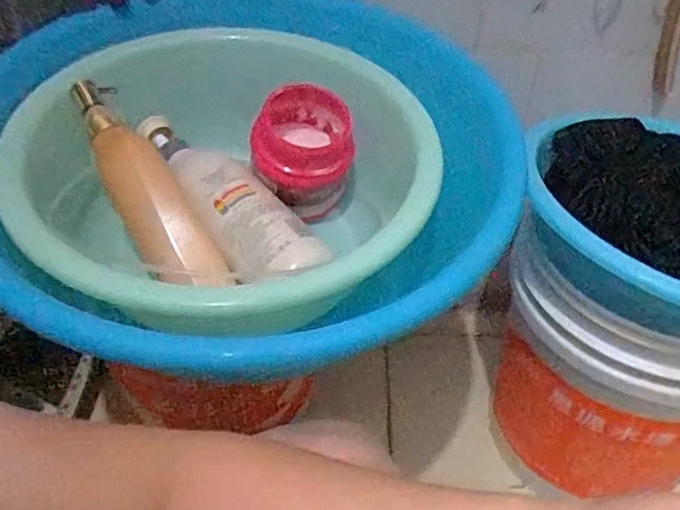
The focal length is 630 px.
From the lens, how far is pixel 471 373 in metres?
1.055

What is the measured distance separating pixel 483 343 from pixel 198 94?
24.50 inches

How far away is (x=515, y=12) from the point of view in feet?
2.451

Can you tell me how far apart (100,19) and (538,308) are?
0.521 m

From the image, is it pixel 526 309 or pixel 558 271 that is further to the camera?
pixel 526 309

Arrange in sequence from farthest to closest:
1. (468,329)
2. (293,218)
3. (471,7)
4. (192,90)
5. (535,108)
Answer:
(468,329), (535,108), (471,7), (192,90), (293,218)

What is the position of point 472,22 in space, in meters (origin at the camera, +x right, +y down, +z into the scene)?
(0.157, -0.275, 0.749)

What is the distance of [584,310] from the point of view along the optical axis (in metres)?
0.589

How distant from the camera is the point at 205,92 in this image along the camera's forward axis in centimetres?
66.3

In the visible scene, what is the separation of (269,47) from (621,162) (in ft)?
1.274

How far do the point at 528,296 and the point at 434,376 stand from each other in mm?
467

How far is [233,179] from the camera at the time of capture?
22.57 inches

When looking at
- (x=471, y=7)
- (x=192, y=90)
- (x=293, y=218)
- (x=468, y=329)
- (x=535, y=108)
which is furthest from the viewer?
(x=468, y=329)

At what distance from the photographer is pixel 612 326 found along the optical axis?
584 millimetres

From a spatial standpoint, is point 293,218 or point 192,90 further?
point 192,90

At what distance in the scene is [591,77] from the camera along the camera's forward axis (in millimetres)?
808

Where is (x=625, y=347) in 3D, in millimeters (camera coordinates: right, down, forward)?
(269, 88, 597)

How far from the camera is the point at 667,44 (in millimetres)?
774

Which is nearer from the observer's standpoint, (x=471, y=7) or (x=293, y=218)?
(x=293, y=218)

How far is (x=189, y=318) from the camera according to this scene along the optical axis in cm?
41.5

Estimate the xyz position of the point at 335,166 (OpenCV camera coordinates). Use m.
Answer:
(-0.004, -0.081, 0.575)

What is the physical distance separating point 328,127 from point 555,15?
328 millimetres

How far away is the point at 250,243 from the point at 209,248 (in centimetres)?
3.7
